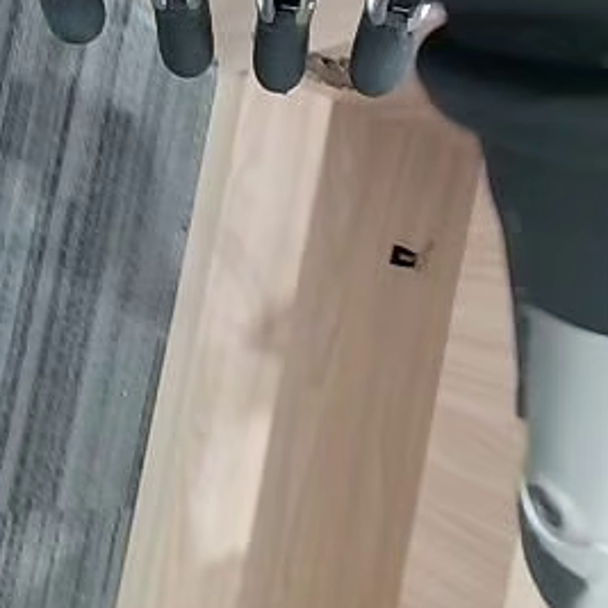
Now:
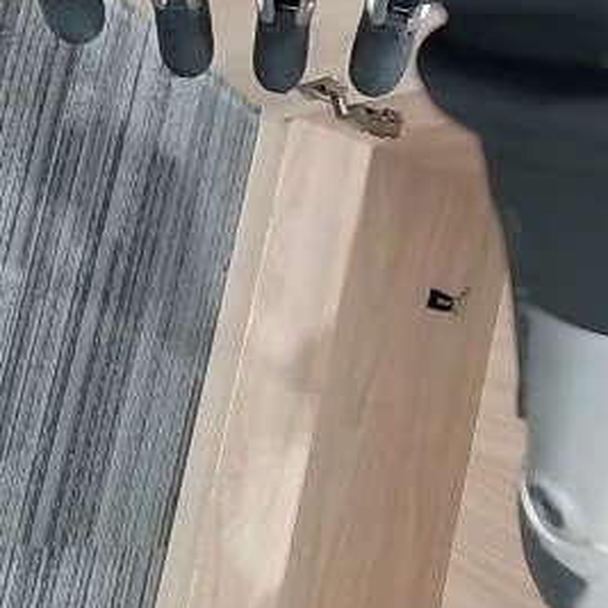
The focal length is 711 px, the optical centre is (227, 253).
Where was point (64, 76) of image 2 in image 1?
[9, 25]
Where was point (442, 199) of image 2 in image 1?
[407, 153]
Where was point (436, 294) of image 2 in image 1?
[398, 250]
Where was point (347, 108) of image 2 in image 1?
hidden
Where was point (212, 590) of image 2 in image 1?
[180, 548]
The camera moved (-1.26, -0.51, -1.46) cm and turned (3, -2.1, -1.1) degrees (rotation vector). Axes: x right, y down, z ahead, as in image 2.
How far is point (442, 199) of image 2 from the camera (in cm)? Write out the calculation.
In image 1: (407, 153)
Lens distortion: small
Without the rotation = (407, 153) rotated by (-3, 2.1, 1.1) degrees = (435, 194)
Disparity in x = 435 - 442 = -7 px, too small to triangulate
Estimated depth ≈ 80.2 cm
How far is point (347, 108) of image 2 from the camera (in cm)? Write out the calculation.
In image 1: hidden, so can't triangulate
Estimated depth ≈ 62.9 cm
